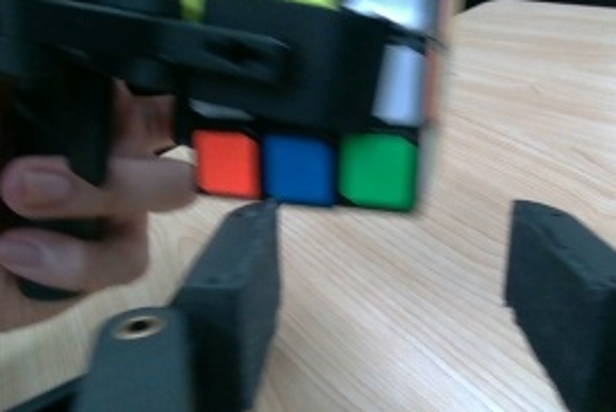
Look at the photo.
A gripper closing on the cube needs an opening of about 0.5in.
